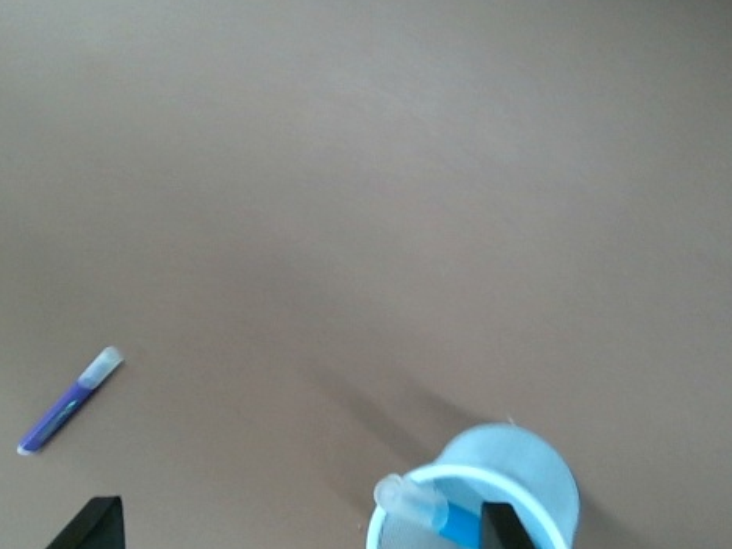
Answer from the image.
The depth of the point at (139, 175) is 17.6 in.
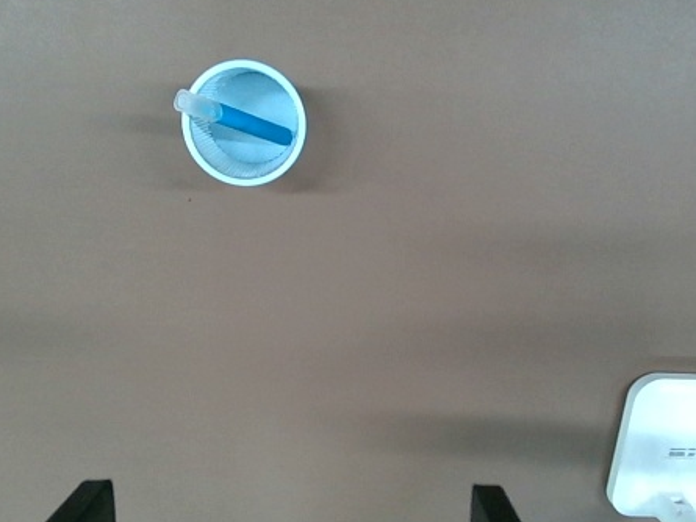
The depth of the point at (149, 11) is 20.0 in.
